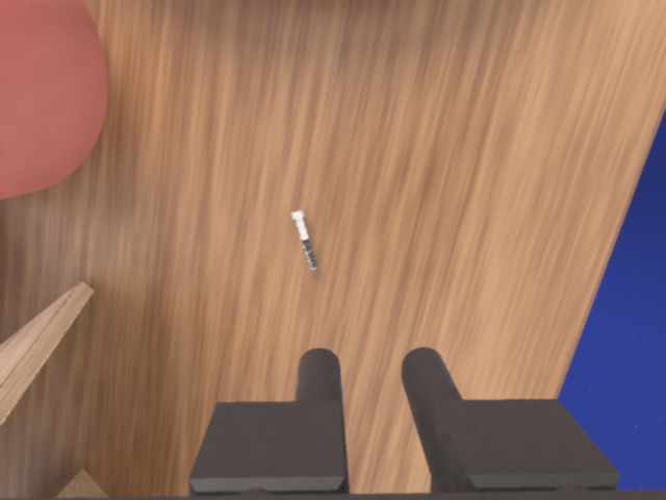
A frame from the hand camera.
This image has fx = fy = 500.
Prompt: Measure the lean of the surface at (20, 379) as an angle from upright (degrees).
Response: 0

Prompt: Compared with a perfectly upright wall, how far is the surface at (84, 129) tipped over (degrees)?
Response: 1

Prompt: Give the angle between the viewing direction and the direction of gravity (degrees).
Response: 17

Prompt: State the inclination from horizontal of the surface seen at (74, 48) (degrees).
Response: 89

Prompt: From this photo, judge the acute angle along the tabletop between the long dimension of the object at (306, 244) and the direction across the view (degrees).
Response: 74

